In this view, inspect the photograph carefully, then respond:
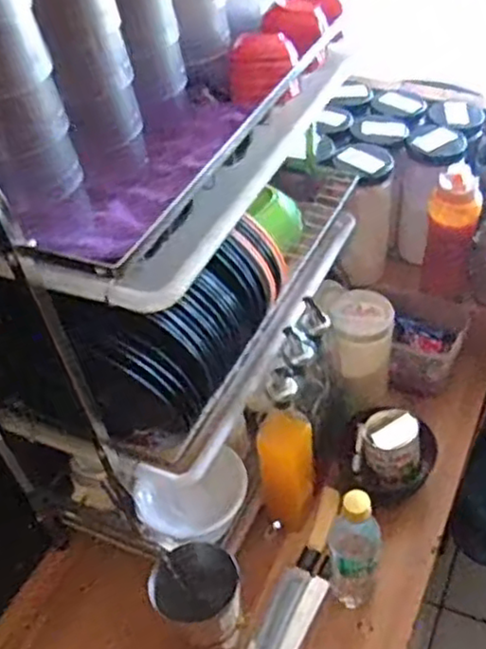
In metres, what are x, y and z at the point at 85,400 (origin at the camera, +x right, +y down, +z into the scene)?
(-0.134, 0.068, 0.604)

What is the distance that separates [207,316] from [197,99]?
21.4cm

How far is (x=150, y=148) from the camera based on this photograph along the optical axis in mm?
611

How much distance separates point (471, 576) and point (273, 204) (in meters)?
1.10

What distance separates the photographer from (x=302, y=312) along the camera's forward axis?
2.662 feet

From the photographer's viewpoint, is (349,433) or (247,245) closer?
(247,245)

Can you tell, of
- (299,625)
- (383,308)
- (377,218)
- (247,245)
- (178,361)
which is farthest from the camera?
(377,218)

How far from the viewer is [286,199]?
0.92 meters

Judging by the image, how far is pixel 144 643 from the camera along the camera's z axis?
80.7cm

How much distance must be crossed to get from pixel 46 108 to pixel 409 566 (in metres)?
0.67

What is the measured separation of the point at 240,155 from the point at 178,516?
1.480ft

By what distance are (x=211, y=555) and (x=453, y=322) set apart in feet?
1.79

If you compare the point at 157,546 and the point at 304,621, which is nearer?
the point at 157,546

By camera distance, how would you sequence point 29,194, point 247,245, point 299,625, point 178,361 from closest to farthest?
1. point 29,194
2. point 178,361
3. point 247,245
4. point 299,625

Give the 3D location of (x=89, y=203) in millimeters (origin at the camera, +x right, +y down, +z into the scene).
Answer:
(-119, -94, 567)

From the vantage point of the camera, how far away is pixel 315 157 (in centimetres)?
97.8

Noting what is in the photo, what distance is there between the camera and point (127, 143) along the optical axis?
0.58 m

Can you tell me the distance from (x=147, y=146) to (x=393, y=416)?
475mm

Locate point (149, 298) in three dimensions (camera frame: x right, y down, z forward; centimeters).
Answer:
(-6.5, -1.7, 50.1)

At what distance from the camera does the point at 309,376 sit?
2.675ft

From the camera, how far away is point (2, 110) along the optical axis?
48.2cm

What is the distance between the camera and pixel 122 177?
58.4cm

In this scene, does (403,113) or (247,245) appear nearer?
(247,245)
